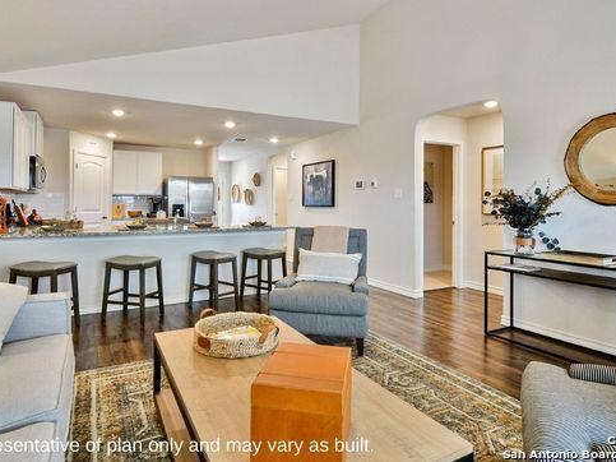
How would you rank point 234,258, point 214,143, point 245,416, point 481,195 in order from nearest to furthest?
point 245,416, point 234,258, point 481,195, point 214,143

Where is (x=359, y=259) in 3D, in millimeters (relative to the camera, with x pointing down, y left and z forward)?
(235, -416, 3269)

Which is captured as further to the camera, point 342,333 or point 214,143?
point 214,143

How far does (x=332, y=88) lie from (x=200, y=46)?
72.7 inches

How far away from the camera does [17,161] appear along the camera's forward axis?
381cm

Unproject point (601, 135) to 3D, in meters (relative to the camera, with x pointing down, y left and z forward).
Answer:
(-0.72, -2.22, 3.06)

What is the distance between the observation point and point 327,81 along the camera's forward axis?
5426mm

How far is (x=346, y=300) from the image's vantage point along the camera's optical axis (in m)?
2.84

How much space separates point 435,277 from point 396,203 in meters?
1.77

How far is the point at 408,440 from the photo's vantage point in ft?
3.87

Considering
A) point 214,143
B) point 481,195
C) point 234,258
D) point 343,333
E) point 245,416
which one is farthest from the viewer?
point 214,143

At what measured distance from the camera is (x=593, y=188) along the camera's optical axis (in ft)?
10.2

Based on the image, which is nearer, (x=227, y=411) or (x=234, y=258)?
(x=227, y=411)

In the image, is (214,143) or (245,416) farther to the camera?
(214,143)

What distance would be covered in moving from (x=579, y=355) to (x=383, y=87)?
3716 mm

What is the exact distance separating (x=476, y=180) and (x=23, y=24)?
5.12 meters

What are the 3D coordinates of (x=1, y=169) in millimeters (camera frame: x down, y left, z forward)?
(-585, 2893, 3679)

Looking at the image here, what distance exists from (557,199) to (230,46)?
149 inches

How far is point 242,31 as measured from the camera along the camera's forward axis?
4413 mm

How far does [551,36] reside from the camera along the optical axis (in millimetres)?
3332

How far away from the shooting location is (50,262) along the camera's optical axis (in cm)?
371

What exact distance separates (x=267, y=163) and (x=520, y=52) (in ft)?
19.1

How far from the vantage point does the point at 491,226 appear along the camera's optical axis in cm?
532
